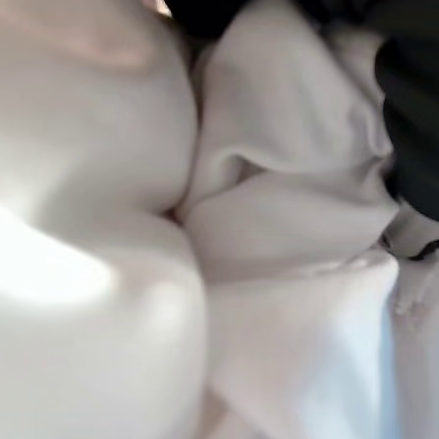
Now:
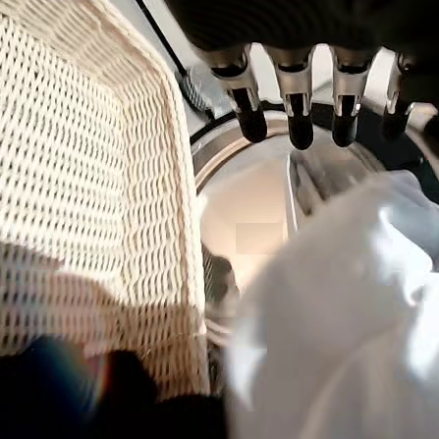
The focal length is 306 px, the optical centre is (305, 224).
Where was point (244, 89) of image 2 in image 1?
moved
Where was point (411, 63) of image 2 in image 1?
on the gripper
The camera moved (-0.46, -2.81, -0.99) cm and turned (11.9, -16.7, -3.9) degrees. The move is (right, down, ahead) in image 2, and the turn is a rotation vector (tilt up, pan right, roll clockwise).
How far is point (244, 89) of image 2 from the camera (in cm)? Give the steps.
In image 1: it moved, so can't triangulate
Depth ≈ 13.7 cm
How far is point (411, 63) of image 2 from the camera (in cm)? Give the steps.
In image 1: it moves with the camera, so can't triangulate
Depth ≈ 6.0 cm
